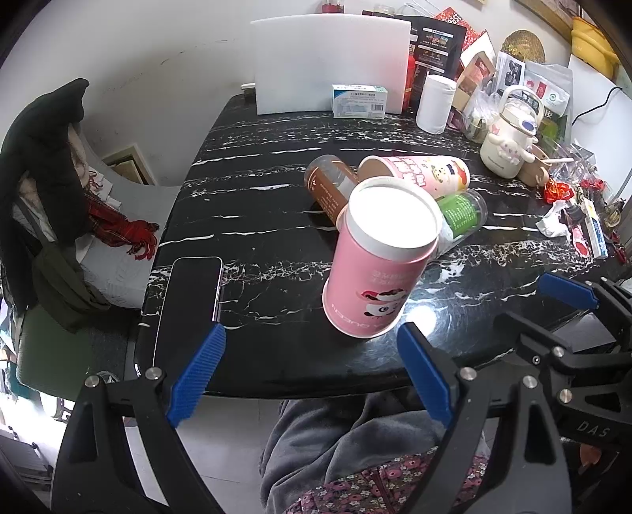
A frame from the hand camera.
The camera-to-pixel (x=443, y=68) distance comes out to 39.1cm.
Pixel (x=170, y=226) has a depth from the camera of 32.1cm.
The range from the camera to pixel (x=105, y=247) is 60.3cm.
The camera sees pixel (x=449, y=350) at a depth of 21.4cm.
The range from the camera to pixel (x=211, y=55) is 50.8cm.
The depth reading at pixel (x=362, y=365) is 21.4cm.
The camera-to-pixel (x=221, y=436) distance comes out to 73.8cm.
